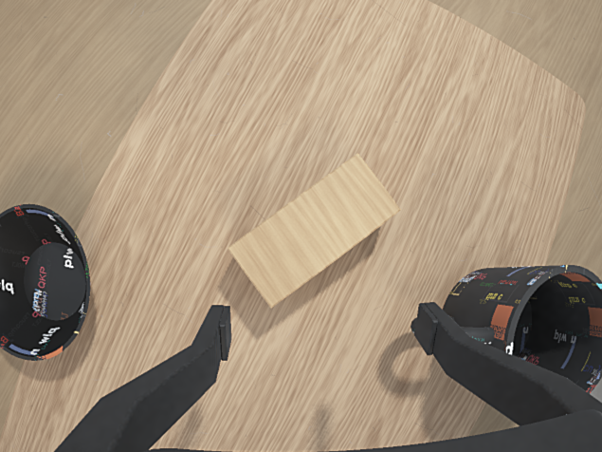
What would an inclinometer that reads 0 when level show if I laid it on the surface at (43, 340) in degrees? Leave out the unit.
62
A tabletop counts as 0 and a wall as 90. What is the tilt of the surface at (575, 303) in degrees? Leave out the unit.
90
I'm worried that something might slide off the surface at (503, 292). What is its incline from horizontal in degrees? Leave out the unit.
90
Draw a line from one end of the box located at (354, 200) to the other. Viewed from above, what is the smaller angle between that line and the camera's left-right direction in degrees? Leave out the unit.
37
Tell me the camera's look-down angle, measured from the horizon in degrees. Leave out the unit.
84
